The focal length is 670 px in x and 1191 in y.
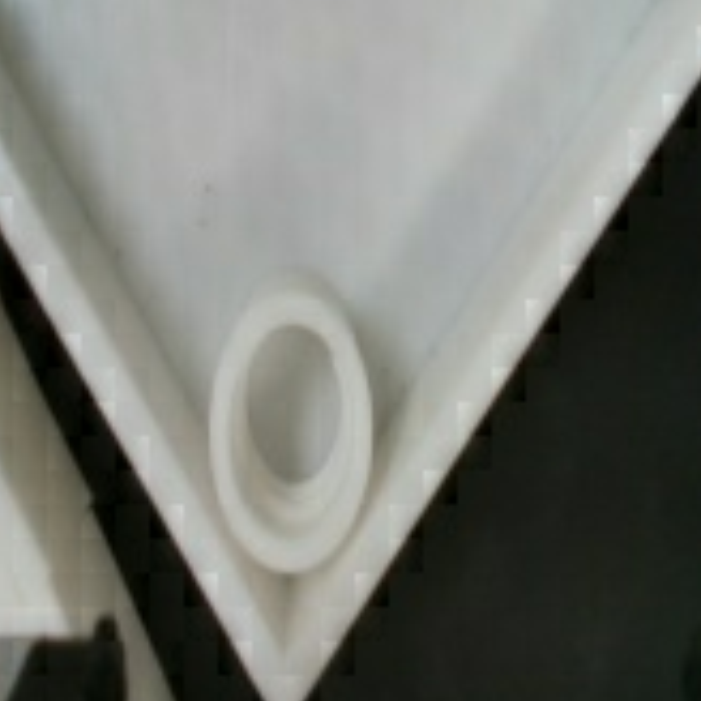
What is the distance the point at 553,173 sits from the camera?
0.16m

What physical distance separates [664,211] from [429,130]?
61 millimetres

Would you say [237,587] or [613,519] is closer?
[237,587]

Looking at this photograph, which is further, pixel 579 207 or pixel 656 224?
pixel 656 224

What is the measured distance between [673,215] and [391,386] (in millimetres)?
74

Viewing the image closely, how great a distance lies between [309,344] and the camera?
0.527 feet

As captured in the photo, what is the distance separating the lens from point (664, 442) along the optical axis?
17.2 cm

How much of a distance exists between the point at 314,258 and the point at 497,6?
0.180 ft

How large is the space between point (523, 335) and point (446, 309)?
0.03 m

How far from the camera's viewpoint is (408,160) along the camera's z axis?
0.523 ft

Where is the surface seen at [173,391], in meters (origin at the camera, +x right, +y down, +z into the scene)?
(-0.040, 0.005, 0.154)

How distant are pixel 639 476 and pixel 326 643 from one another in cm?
8.6

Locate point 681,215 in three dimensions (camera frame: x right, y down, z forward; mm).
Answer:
(83, -19, 167)

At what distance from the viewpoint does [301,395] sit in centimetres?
16.2

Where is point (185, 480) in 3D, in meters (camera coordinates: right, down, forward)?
(-0.033, 0.015, 0.137)

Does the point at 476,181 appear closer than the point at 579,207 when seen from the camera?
No

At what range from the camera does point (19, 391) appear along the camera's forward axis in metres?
0.15

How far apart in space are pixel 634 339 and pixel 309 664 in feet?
0.30

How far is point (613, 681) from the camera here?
177 millimetres

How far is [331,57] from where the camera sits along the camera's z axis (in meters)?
0.16

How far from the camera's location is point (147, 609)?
0.17m
